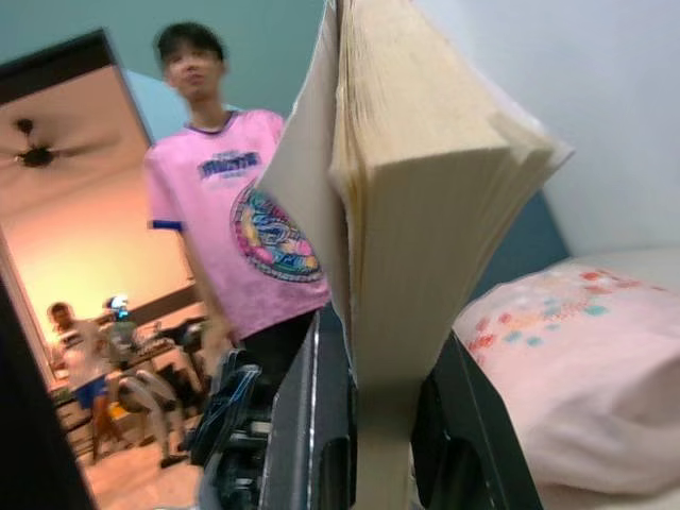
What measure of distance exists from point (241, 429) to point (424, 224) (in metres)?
0.22

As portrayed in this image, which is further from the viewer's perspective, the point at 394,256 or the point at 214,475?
the point at 214,475

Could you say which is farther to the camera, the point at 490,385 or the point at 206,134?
the point at 206,134

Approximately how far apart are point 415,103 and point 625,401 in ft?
1.51

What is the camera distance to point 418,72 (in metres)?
0.07

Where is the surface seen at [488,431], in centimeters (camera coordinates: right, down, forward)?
(2.3, 2.8, 6.7)

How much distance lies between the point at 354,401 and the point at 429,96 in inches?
1.92

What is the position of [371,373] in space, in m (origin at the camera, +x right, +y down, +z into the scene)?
(0.005, 0.020, 0.070)

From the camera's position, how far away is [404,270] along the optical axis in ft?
0.20

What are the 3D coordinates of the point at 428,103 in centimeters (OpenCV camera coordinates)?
(1.3, -2.1, 6.1)

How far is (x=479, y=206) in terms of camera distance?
0.06 metres

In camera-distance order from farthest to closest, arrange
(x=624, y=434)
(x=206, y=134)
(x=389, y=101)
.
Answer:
(x=206, y=134) > (x=624, y=434) > (x=389, y=101)

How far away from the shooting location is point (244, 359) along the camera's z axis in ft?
1.03

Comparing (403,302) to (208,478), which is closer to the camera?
(403,302)

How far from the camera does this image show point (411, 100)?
6.1cm

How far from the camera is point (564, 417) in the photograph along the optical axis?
0.42m

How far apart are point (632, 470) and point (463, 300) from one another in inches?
19.08

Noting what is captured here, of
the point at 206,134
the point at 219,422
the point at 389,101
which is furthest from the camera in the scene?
the point at 206,134

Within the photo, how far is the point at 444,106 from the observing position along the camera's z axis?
2.38 inches

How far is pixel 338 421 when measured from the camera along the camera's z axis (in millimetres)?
66

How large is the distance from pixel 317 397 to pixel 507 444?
0.03 metres

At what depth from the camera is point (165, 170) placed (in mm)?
1198

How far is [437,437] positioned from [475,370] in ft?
0.04
